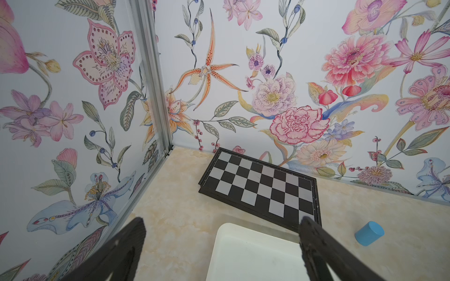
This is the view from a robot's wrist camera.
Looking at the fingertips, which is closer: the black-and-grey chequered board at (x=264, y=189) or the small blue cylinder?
The black-and-grey chequered board

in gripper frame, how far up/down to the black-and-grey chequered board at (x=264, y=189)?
Down: 22.8 cm

